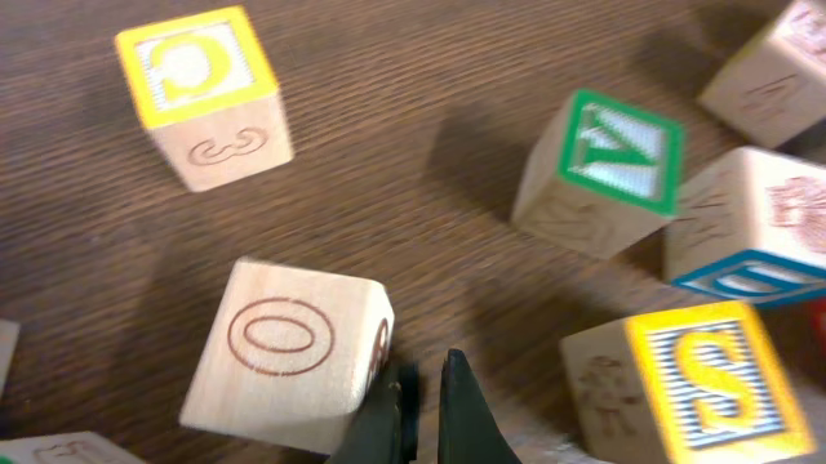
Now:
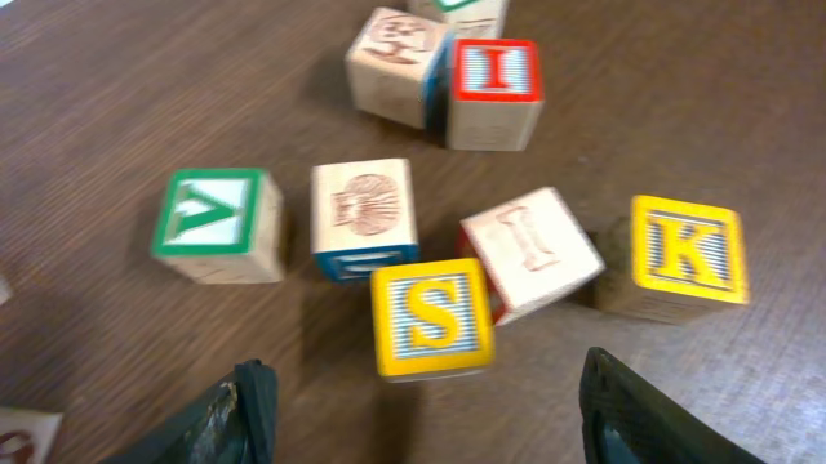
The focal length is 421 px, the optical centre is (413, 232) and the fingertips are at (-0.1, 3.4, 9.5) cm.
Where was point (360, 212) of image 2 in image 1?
[803, 220]
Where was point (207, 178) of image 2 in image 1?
[616, 111]
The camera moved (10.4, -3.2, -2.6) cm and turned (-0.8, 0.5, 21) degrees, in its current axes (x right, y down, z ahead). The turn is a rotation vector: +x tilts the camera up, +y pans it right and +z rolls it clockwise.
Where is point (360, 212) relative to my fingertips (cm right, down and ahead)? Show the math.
Same point in image 1: (803, 220)
Lens distortion: small
With the camera's turn undone = (803, 220) rotated by (0.8, -0.5, -21) degrees = (766, 77)
Shift in x = 766 - 360 = 406 px
Pixels from centre = 766 - 413 = 353 px
Depth = (focal length · move right - pixels from centre · move ahead) / shift = (421 · 10.4 - 353 · (-2.6)) / 406 = (4378.4 - (-917.8)) / 406 = 5296.2 / 406 = 13.0 cm
Right of the camera = (x - centre x) · depth / focal length = (360 - 413) · 13.0 / 421 = -1.6 cm
Down from the camera = (y - centre y) · depth / focal length = (212 - 232) · 13.0 / 421 = -0.6 cm
From the fingertips = (right, down, depth) - fingertips = (-1.6, -0.6, 13.0) - (-0.1, 3.4, 9.5) = (-1.5, -4.0, 3.5) cm
Would closing now pinch that exact spot? no
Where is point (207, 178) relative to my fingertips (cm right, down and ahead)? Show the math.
Same point in image 1: (616, 111)
Lens distortion: small
With the camera's turn undone = (616, 111) rotated by (0.8, -0.5, -21) degrees = (555, 41)
Shift in x = 555 - 207 = 348 px
Pixels from centre = 555 - 413 = 142 px
Depth = (focal length · move right - pixels from centre · move ahead) / shift = (421 · 10.4 - 142 · (-2.6)) / 348 = (4378.4 - (-369.2)) / 348 = 4747.6 / 348 = 13.6 cm
Right of the camera = (x - centre x) · depth / focal length = (207 - 413) · 13.6 / 421 = -6.7 cm
Down from the camera = (y - centre y) · depth / focal length = (178 - 232) · 13.6 / 421 = -1.7 cm
From the fingertips = (right, down, depth) - fingertips = (-6.7, -1.7, 13.6) - (-0.1, 3.4, 9.5) = (-6.6, -5.1, 4.1) cm
Would closing now pinch that exact spot? no
